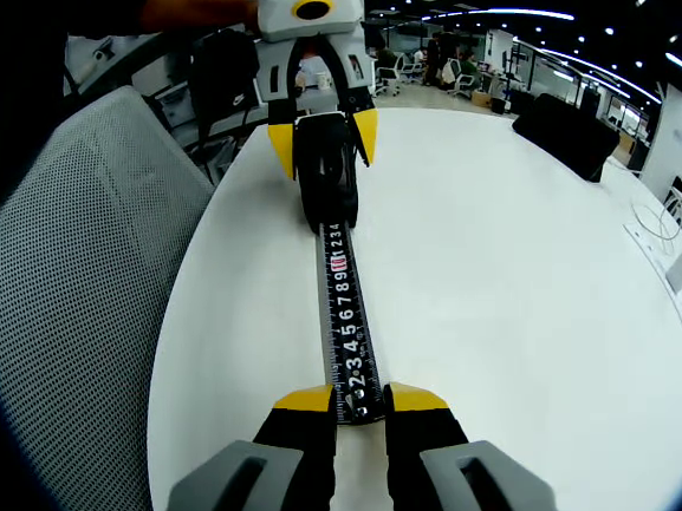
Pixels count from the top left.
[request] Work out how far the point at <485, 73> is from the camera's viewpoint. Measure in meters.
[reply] 3.093m
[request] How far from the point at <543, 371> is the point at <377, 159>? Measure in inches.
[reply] 11.2in
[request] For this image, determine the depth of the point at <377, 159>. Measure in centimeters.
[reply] 29.9cm
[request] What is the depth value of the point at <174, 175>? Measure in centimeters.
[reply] 24.3cm
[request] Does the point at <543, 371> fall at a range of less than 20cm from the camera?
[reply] yes
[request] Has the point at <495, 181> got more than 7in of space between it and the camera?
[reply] yes
